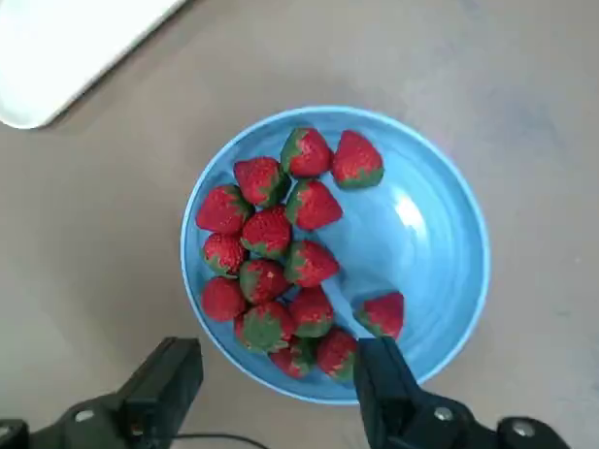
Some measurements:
**Tell me how far into the scene the blue bowl near (433,245) sits, measured from the camera. Use inches.**
Approximately 9.6 inches.

**At what distance from the camera does the loose dark red strawberry near (382,313) appear, in inches?**
Approximately 9.3 inches.

**How far is the spot at (561,203) from where the picture was taken, in inches?**
The spot at (561,203) sits about 9.0 inches away.

**Which would the camera see as farther away: the spot at (189,311) or the spot at (547,232)?**
The spot at (189,311) sits farther back.

**Depth to the spot at (393,259), please. Use inches.**
That's 9.9 inches.

**What's the range from the camera to the spot at (206,136), in inches?**
I'd estimate 10.4 inches.

